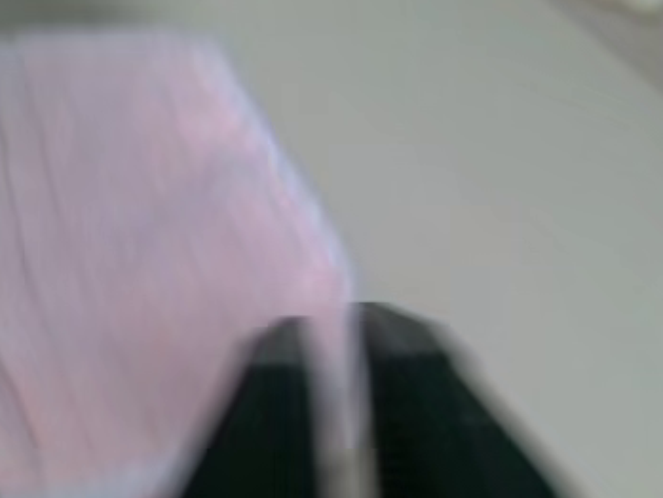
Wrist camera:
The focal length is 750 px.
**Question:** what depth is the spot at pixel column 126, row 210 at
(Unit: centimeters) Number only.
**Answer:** 16.7

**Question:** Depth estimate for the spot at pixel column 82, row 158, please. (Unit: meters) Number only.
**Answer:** 0.175

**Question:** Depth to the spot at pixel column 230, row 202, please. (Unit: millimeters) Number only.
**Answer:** 172

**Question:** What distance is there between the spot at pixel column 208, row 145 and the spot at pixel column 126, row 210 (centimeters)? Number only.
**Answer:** 2.9

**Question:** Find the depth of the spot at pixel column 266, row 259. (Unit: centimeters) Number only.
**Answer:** 16.3

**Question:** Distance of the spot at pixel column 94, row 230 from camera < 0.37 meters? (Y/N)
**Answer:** Y.

